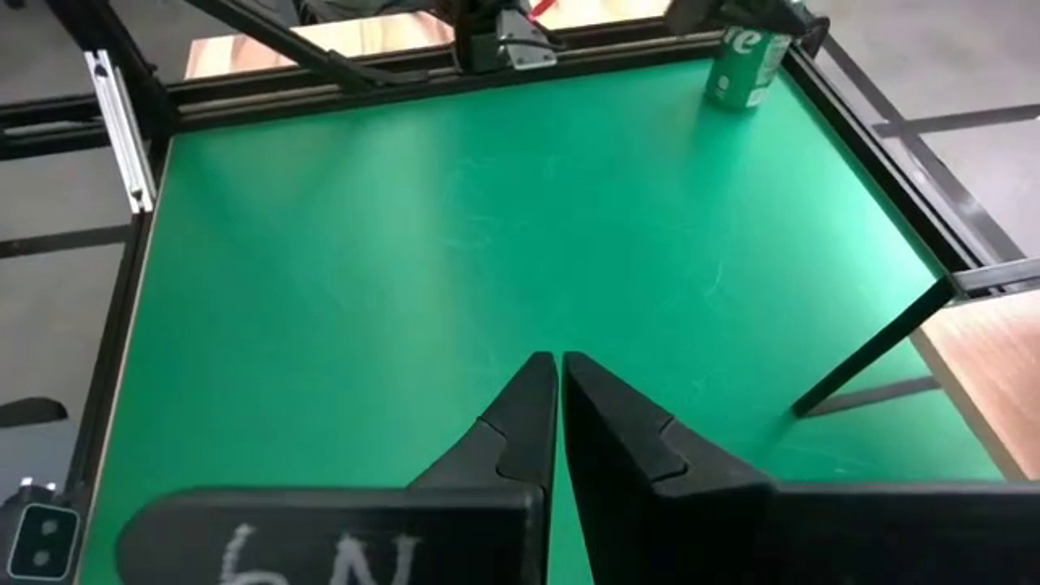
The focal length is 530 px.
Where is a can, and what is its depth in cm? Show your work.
Location: (745, 67)
Edge pixels: (716, 58), (772, 77)
Apparent size = sqrt((772 - 716)^2 + (77 - 58)^2) = 59 px
Real size ≈ 6.0 cm
Distance from the camera = focal length * real size / apparent size = 530 * 6.0 / 59 = 53.9 cm
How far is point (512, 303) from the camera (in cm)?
45.8
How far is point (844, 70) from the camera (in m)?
1.949
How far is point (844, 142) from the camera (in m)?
0.561
